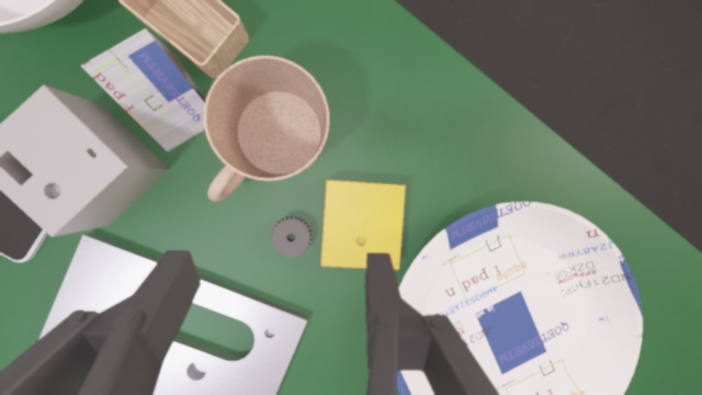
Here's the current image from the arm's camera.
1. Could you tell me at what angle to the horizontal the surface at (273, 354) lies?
Approximately 0 degrees.
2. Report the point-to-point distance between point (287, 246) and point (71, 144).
Approximately 17.7 centimeters.
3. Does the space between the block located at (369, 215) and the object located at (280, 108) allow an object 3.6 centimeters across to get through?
No.
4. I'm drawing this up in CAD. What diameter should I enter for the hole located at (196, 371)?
Approximately 1.8 centimeters.
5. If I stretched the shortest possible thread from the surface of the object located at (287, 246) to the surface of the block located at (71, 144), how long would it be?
Approximately 10.9 centimeters.
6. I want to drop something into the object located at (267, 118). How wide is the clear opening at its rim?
Approximately 8.6 centimeters.
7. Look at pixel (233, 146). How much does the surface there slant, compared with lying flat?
Approximately 85 degrees.
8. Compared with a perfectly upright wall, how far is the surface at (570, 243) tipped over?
Approximately 55 degrees.
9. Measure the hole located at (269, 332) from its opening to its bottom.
Approximately 0.5 centimeters.
